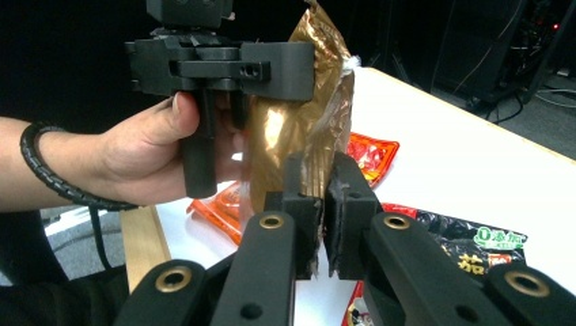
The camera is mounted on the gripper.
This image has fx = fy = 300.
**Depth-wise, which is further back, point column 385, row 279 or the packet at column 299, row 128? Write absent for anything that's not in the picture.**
the packet at column 299, row 128

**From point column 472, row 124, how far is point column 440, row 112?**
5.4 centimetres

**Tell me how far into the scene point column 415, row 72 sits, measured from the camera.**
152.0 centimetres

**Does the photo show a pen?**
nope

